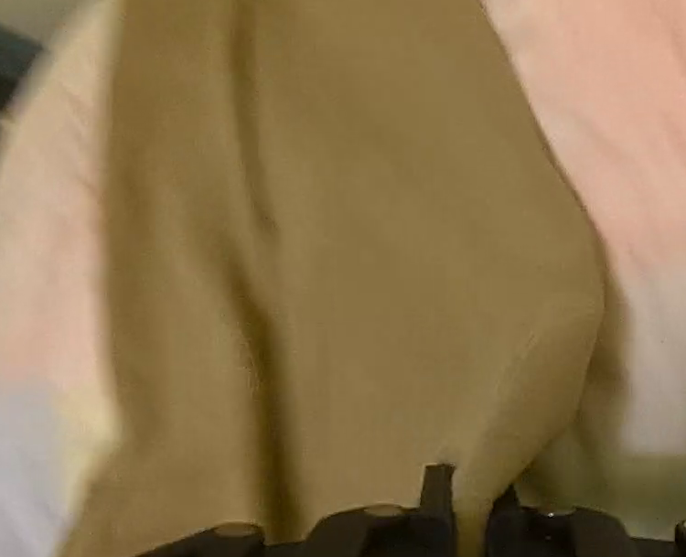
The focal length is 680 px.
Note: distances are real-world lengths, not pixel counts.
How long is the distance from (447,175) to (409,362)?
65 mm

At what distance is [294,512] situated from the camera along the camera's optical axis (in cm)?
21.8

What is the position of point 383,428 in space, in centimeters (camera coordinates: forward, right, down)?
(21.5, 1.3, 4.8)

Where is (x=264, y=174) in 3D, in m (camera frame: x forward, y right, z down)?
(0.292, -0.034, -0.045)

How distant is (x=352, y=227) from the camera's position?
0.25m

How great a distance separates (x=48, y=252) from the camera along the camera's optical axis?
0.49 m

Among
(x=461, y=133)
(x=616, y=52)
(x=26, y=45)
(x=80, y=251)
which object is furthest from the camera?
(x=26, y=45)

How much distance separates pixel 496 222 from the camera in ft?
0.68

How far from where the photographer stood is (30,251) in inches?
20.80

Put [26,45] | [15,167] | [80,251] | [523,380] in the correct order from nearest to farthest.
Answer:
[523,380] → [80,251] → [15,167] → [26,45]

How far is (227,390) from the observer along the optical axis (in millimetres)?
264

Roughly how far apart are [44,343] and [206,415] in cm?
24.5

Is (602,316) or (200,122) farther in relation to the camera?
(200,122)

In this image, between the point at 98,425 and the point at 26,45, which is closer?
the point at 98,425

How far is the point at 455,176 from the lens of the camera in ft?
0.74

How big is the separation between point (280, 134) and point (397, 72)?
6.2 centimetres

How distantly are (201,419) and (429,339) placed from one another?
108 mm

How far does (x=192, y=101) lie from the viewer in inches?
13.73

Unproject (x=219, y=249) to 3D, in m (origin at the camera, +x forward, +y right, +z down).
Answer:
(0.297, -0.055, -0.013)

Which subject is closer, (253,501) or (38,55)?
(253,501)

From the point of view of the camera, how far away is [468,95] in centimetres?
23.2

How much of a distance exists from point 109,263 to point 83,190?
0.15 m

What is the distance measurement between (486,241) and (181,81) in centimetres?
22.8
